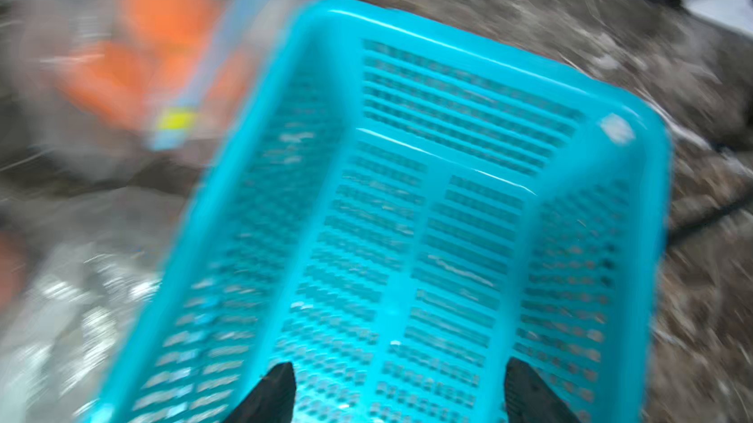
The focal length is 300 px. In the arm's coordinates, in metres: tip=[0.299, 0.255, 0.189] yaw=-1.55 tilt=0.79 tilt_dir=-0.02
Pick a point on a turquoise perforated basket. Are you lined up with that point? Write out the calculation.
Turquoise perforated basket: at (435, 36)
Going straight down, the gripper lands at: (389, 338)
Error right in the image: about 0.028 m
Error up in the image: about 0.189 m
Image right, in the arm's axes = (cos(yaw), sin(yaw)) = (cos(-1.55), sin(-1.55)) = (0.021, -1.000)
Image up, in the arm's axes = (-sin(yaw), cos(yaw)) = (1.000, 0.021)
Move = error right * image right + error up * image up = 0.028 * (0.021, -1.000) + 0.189 * (1.000, 0.021) = (0.190, -0.024) m
Goal = tip + move = (0.299, 0.255) + (0.190, -0.024) = (0.489, 0.231) m
Distance to move = sqrt(0.190^2 + (-0.024)^2) = 0.192 m
Lined up (within 0.02 m)? 0.192 >= 0.02, so no
